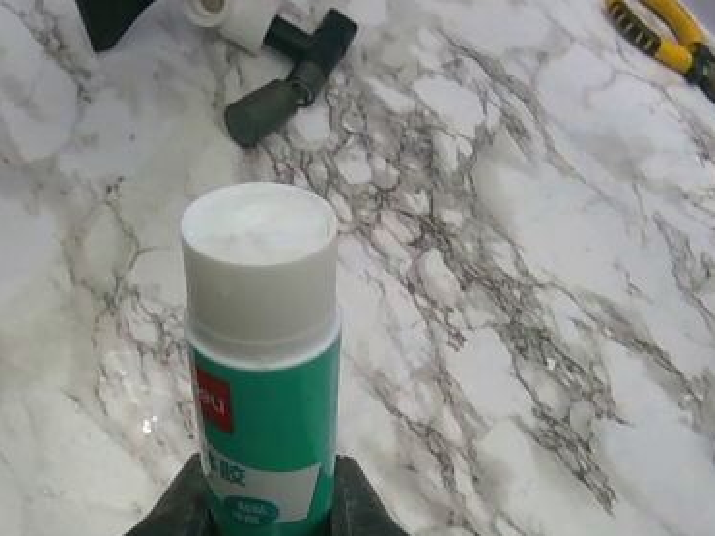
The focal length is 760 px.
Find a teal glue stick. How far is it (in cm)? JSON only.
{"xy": [257, 238], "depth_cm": 8.1}
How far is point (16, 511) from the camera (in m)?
0.36
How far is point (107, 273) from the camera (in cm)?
42.3
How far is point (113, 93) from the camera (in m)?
0.48
